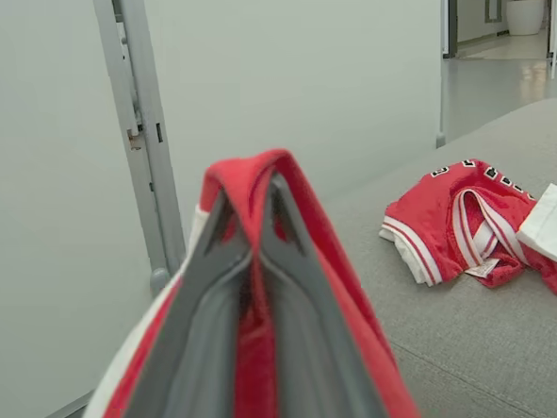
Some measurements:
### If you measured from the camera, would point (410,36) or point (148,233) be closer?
Point (148,233).

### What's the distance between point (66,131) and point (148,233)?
0.235 meters.

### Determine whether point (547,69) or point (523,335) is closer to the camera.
Point (523,335).

